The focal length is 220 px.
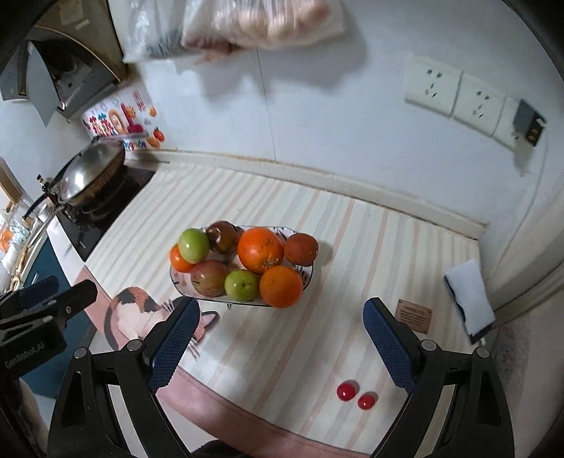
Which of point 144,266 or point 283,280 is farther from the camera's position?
point 144,266

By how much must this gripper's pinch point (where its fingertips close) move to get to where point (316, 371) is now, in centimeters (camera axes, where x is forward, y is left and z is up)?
(16.0, -5.4, -16.7)

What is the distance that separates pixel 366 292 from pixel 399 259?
101 mm

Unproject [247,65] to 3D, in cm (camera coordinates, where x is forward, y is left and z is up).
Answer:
(32.3, 6.4, 33.7)

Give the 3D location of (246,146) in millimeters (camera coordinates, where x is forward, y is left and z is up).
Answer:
(514, 85, 234)

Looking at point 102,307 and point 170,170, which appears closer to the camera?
point 102,307

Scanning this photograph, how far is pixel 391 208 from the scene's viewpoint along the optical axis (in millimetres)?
453

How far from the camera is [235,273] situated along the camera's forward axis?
1.083 feet

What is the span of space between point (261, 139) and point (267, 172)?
9.1cm

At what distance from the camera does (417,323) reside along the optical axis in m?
0.306

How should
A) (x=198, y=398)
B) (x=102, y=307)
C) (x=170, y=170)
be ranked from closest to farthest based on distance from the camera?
(x=198, y=398) < (x=102, y=307) < (x=170, y=170)

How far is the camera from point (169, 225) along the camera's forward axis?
50.2cm

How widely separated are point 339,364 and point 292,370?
7.5 centimetres

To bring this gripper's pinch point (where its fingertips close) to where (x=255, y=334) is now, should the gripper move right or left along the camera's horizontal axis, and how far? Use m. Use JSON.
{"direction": "left", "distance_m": 0.042}

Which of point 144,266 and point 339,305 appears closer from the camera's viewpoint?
point 339,305

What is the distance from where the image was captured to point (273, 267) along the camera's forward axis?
327mm

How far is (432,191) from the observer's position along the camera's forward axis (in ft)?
1.223

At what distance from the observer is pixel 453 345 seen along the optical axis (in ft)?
0.869

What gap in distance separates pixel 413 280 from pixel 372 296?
0.304 ft

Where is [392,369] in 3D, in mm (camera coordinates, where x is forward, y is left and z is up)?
(71, -47, -55)

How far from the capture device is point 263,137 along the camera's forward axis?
1.547ft

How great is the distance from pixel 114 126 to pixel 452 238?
1.254 metres

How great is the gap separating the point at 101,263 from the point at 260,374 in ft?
1.698

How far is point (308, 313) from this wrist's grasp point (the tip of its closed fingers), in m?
0.239

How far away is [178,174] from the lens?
2.046 ft

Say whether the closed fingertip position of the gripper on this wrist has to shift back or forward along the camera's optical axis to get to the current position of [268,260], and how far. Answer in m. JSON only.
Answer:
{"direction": "forward", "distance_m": 0.205}

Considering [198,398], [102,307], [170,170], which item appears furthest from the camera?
[170,170]
